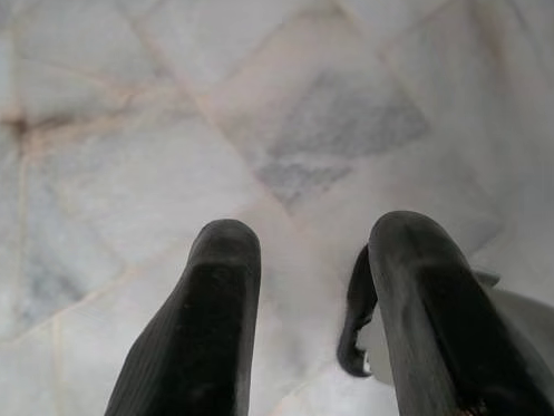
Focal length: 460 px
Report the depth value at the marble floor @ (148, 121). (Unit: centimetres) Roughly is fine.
64 cm.
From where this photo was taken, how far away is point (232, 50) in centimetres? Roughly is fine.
65 cm.
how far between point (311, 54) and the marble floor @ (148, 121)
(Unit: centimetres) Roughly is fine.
25 cm.
